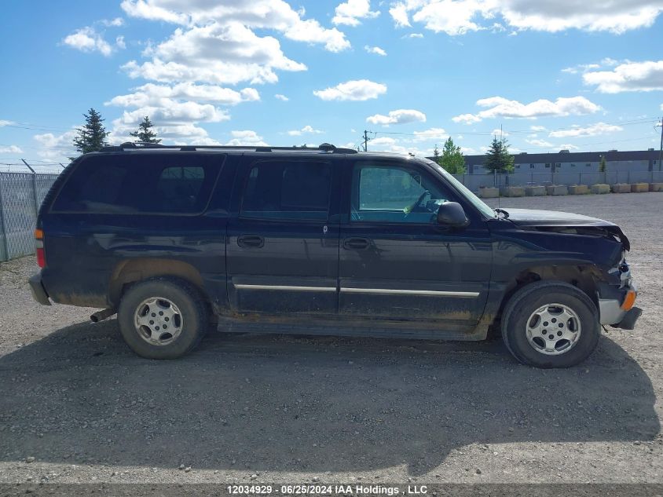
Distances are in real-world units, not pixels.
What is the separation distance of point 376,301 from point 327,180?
1.20 metres

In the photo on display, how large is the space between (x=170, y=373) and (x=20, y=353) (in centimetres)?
174

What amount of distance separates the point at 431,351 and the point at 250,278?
1934 mm

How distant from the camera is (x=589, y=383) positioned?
4701 millimetres

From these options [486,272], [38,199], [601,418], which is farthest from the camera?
[38,199]

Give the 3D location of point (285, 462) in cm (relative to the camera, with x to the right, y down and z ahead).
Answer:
(-29, 134, 348)

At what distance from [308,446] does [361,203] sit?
2.27 meters

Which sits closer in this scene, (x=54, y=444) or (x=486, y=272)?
(x=54, y=444)

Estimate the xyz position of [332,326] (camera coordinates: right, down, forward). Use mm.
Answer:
(11, 723, 5168)

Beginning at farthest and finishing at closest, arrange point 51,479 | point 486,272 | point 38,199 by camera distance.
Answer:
point 38,199 → point 486,272 → point 51,479

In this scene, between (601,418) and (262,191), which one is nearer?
(601,418)

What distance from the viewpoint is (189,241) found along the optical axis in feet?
16.7

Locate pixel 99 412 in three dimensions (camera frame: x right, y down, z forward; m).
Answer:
(-1.74, 1.23, 4.18)

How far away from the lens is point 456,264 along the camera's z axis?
16.1 ft

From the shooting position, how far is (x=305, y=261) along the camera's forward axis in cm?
501

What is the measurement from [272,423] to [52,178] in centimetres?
1154

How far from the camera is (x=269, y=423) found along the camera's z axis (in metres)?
4.00

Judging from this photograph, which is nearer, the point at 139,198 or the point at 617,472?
the point at 617,472

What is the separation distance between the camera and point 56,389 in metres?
4.60

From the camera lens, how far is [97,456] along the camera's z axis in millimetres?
3571

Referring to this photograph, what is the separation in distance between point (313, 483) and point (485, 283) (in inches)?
97.4

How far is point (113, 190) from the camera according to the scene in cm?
526

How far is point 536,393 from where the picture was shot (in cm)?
449
